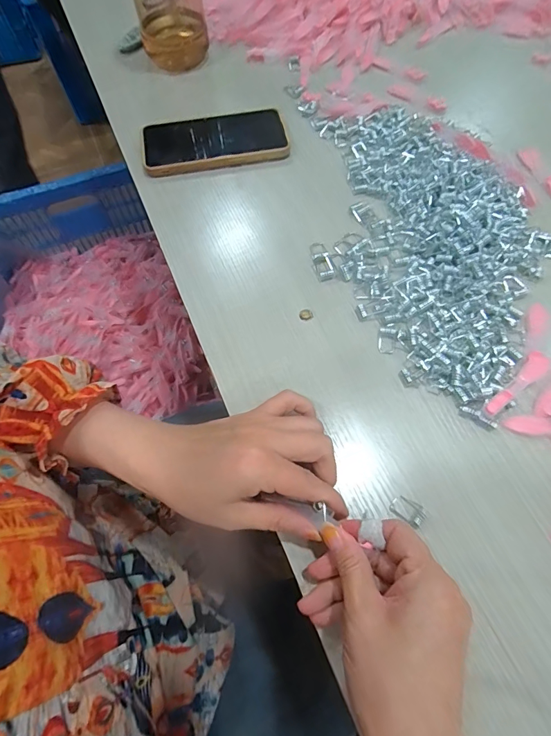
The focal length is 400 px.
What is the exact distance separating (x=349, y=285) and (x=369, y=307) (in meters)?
0.029

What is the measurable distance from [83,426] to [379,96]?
48.3 centimetres

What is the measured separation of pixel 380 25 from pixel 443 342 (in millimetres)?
472

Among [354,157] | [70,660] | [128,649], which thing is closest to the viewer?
[70,660]

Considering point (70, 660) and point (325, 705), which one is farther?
point (325, 705)

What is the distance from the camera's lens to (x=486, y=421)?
0.307 m

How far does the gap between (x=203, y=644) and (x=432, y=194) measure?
471mm

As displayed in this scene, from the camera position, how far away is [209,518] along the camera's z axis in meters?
0.257

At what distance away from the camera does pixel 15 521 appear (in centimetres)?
22.5

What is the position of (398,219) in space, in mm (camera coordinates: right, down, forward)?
(121, -146, 395)

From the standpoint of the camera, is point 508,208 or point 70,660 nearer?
point 70,660

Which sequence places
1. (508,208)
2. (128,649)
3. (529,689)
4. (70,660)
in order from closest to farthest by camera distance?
(70,660)
(529,689)
(128,649)
(508,208)

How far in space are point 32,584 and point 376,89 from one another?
0.579 m

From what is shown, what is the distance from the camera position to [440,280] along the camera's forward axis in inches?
14.15

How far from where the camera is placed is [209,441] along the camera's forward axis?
10.41 inches

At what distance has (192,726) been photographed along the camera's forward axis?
33.2cm

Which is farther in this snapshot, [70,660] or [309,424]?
[309,424]

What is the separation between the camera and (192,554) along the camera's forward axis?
1.406 ft

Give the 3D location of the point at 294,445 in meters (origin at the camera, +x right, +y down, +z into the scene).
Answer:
(0.013, 0.051, 0.265)

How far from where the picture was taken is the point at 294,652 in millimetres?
410

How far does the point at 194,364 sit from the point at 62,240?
563mm

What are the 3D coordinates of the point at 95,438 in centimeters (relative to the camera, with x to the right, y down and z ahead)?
(-12.5, 4.9, 27.9)

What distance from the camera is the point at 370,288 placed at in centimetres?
36.1
